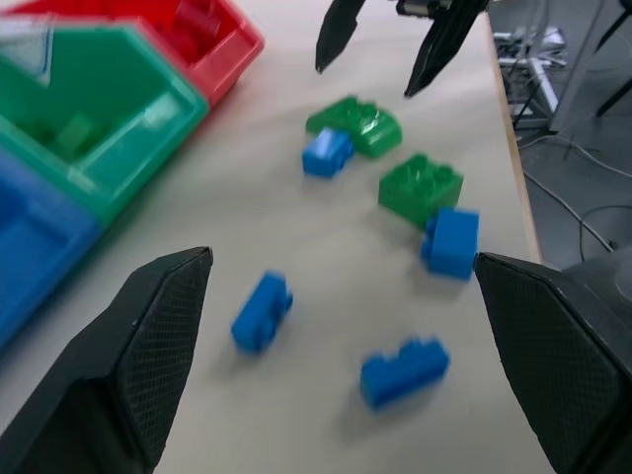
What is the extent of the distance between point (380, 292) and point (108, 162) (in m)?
0.153

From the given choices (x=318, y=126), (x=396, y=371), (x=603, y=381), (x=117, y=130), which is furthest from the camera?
(x=318, y=126)

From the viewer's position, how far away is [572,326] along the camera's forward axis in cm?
6.5

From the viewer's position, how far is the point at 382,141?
0.845 feet

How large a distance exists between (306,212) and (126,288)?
15.9cm

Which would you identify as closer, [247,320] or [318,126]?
[247,320]

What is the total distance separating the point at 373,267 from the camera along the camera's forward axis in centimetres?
19.3

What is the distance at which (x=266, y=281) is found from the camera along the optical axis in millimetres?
170

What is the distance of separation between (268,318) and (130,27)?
206mm

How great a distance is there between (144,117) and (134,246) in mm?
77

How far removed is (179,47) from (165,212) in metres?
0.126

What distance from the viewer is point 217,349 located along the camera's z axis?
0.545 feet

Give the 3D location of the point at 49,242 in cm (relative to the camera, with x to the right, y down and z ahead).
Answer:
(-11.3, 0.2, 16.4)

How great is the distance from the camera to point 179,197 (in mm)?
240

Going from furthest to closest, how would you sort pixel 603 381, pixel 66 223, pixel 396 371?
pixel 66 223
pixel 396 371
pixel 603 381

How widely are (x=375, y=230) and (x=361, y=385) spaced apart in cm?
9.2

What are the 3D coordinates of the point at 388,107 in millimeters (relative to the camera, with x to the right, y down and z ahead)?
(58, -104, 308)

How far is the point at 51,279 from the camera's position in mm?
161

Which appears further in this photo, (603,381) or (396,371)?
(396,371)

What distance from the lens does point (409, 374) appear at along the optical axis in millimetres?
138

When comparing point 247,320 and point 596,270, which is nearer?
point 247,320

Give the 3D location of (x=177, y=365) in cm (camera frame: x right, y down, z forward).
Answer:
(-2.7, 2.5, 7.6)

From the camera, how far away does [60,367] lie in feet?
0.188
